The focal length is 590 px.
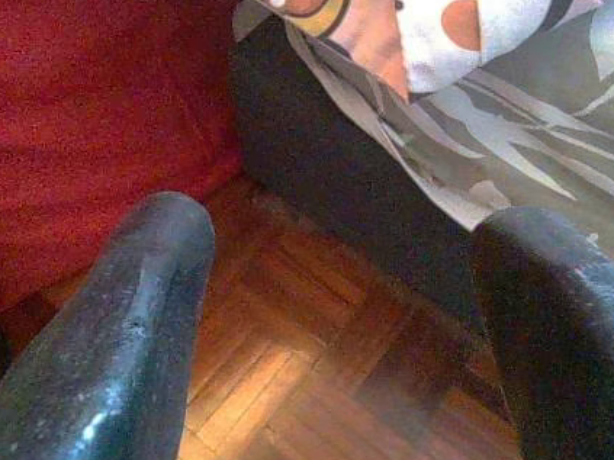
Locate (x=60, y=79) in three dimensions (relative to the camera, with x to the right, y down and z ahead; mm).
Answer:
(-199, -121, 463)

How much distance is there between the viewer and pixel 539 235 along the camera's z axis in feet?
0.28

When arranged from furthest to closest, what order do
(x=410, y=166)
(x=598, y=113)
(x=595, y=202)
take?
(x=410, y=166) > (x=595, y=202) > (x=598, y=113)

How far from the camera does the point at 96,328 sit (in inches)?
2.50

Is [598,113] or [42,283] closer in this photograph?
[598,113]

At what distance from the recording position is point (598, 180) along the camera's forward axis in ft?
1.18

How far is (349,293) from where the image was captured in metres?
0.64

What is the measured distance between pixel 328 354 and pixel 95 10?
1.279 feet

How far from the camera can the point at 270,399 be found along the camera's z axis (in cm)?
59.6

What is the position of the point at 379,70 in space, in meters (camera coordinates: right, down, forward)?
(0.043, -0.095, 0.347)

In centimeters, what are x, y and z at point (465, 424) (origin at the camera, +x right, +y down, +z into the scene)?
(15.1, 18.7, 57.6)

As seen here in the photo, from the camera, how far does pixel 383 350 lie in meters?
0.61

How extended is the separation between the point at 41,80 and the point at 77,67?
31 mm

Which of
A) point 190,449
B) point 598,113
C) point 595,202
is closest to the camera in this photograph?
point 598,113

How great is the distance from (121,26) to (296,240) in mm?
298

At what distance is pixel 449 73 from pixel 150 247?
0.849ft

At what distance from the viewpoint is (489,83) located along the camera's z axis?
0.35m

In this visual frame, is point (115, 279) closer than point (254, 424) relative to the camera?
Yes

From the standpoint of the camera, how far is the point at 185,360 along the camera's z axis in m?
0.08

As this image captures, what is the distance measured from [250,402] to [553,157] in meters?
0.38

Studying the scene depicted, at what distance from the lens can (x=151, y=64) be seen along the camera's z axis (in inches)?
20.68

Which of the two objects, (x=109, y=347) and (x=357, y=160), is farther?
(x=357, y=160)

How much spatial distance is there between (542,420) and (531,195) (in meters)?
0.34
